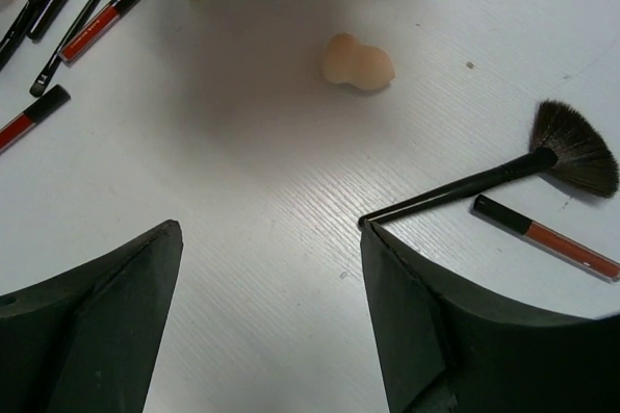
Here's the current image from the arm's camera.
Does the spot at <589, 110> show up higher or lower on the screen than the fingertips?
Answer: higher
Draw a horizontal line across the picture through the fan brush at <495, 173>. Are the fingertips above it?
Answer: no
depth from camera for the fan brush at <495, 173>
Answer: approx. 296 millimeters
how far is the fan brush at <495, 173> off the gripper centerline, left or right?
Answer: 158 millimeters right
